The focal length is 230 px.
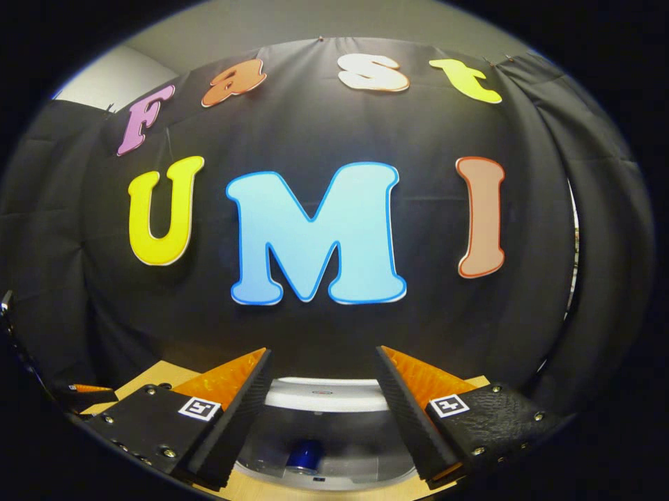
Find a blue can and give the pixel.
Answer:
(305,456)

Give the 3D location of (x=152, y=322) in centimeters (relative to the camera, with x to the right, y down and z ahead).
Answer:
(-50.4, 21.5, 45.8)

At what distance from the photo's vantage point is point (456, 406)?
0.059m

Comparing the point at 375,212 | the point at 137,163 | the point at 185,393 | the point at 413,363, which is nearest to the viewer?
the point at 185,393

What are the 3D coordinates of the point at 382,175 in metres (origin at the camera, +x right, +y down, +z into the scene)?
(0.083, -0.144, 0.365)

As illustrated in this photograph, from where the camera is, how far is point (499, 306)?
0.420m

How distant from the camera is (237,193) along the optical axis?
0.376 metres

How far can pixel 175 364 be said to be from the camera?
1.597 ft

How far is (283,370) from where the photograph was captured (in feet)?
1.432

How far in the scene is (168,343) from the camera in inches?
18.39

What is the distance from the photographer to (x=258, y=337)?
1.402 ft

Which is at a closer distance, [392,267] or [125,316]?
[392,267]

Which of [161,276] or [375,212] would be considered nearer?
[375,212]

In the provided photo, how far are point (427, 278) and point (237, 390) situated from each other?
38.8 centimetres

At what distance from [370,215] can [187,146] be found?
45.7cm

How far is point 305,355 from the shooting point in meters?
0.424

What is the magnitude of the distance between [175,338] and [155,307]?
0.111 metres

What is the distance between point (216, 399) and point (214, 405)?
0.013 m
